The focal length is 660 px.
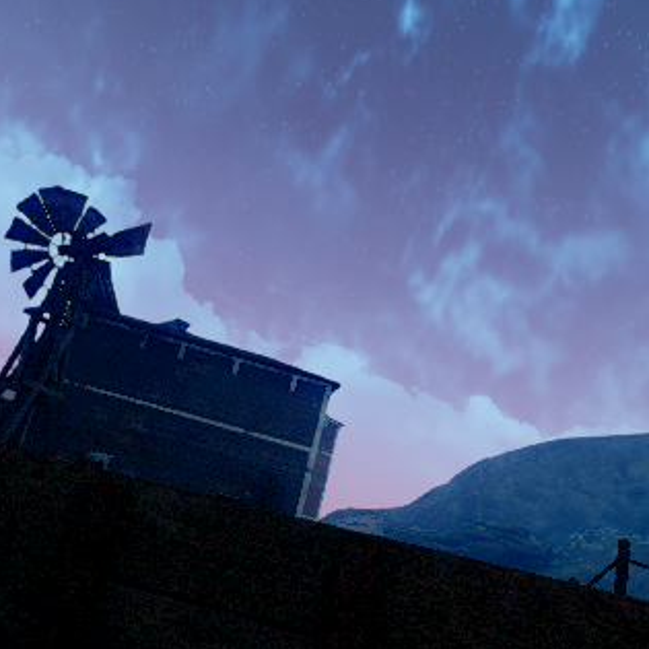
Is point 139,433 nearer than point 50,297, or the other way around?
point 50,297

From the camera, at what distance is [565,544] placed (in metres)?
58.2

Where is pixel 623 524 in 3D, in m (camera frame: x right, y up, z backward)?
(28.16, -18.99, -63.12)

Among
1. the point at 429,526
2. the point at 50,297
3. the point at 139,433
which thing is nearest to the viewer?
the point at 50,297

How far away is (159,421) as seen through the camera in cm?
1837

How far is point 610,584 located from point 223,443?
41.2 metres

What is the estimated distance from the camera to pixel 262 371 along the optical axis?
64.0ft

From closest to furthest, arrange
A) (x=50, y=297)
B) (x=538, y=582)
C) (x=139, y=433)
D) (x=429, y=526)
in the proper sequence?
(x=538, y=582) < (x=50, y=297) < (x=139, y=433) < (x=429, y=526)

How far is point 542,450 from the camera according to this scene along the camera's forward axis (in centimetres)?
7700

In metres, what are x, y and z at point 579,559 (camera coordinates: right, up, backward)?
(20.91, -19.36, -54.44)

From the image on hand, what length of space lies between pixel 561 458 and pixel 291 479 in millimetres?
63216

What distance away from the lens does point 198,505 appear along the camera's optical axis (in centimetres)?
157

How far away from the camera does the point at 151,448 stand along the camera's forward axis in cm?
1808

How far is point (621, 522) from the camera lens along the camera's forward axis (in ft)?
209

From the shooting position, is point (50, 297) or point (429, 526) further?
point (429, 526)

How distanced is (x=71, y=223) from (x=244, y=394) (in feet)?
23.1

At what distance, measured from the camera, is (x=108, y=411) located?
18.2 m

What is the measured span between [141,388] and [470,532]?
42706 millimetres

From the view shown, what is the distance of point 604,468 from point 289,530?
79604 millimetres

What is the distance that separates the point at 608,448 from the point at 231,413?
67628mm

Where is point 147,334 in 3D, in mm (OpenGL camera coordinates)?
(-5192, -308, -18971)

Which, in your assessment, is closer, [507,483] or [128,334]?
[128,334]

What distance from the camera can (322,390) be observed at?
64.7ft
